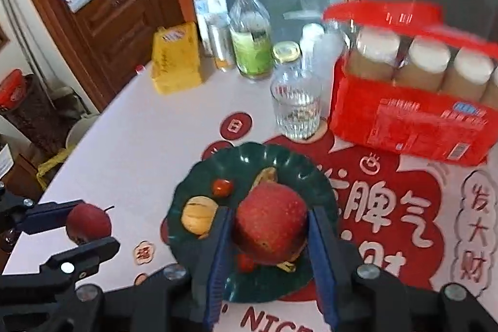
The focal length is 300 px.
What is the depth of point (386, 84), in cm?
34.6
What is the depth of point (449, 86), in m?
0.325
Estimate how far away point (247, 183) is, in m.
0.442
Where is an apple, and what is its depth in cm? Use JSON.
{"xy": [269, 227], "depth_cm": 10.8}
